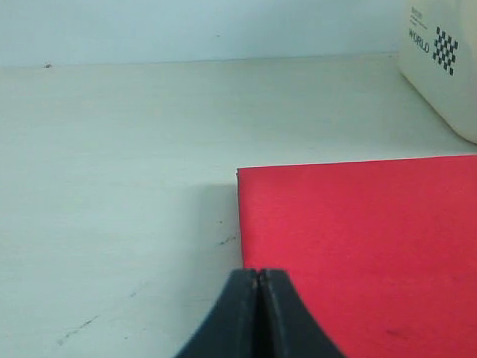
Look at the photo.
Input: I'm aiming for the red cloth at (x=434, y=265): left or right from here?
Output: right
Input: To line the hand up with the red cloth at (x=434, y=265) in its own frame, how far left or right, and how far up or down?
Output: 0.122 metres right; 0.107 metres down
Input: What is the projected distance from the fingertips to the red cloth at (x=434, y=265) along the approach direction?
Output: 0.197 metres
